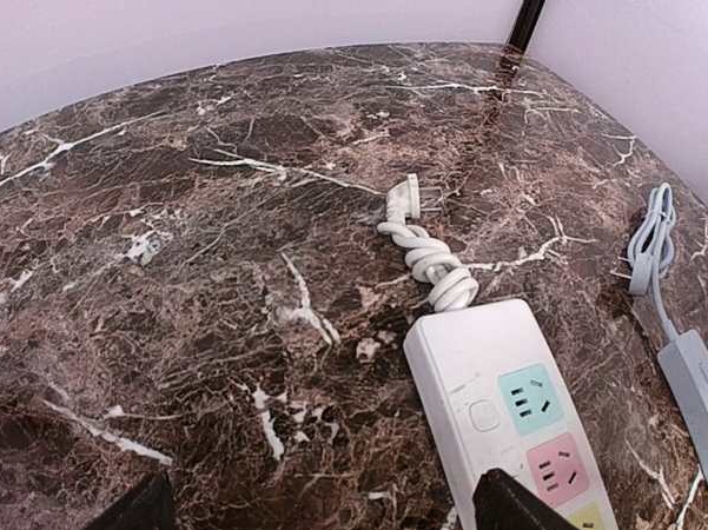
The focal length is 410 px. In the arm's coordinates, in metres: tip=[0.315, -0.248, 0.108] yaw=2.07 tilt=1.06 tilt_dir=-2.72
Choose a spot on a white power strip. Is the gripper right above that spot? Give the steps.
White power strip: pixel (497, 401)
Going straight down, the gripper lands at: (303, 519)
Gap right in the picture ≈ 0.094 m
Gap up in the picture ≈ 0.050 m
Picture right, in the arm's axes = (cos(yaw), sin(yaw)) = (cos(2.07), sin(2.07)) = (-0.479, 0.878)
Picture up, in the arm's axes = (-sin(yaw), cos(yaw)) = (-0.878, -0.479)
Move = gap right × picture right + gap up × picture up = 0.094 × (-0.479, 0.878) + 0.050 × (-0.878, -0.479) = (-0.089, 0.059) m
Goal = tip + move = (0.315, -0.248) + (-0.089, 0.059) = (0.226, -0.189) m
Distance to move = √((-0.089)² + 0.059²) = 0.107 m
Lined up (within 0.02 m)? 0.107 ≥ 0.02, so no
